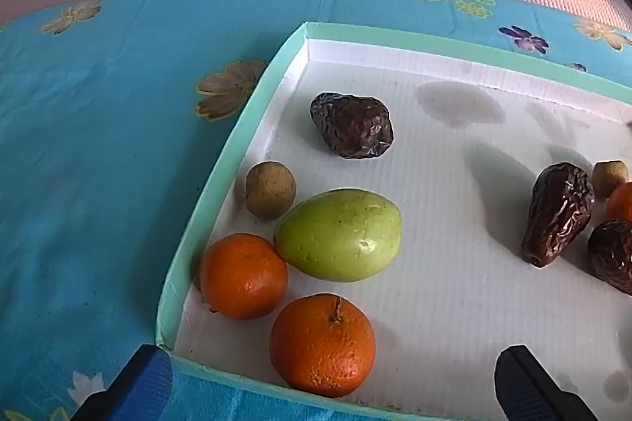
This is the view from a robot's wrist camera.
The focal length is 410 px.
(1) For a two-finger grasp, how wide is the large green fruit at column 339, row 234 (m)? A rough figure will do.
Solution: 0.05 m or so.
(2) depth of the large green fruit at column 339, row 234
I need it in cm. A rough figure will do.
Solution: 16 cm.
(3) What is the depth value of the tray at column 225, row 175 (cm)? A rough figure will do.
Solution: Somewhere near 19 cm.
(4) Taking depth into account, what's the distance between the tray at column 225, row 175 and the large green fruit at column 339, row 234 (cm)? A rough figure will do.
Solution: Just about 7 cm.
